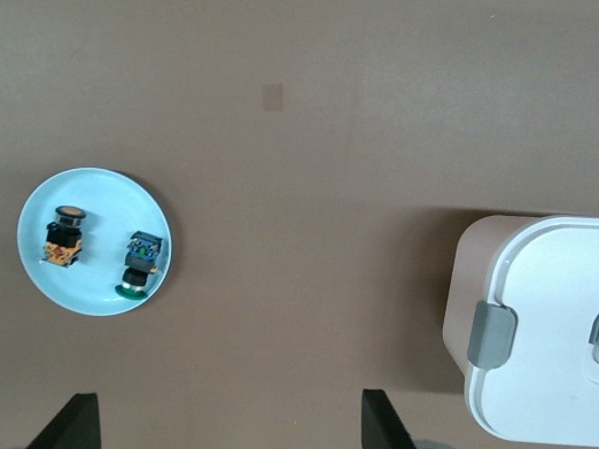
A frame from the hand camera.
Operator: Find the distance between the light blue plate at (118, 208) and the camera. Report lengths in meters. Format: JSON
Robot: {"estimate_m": 0.54}
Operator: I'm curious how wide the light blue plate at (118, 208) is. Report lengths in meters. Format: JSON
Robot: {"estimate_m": 0.18}
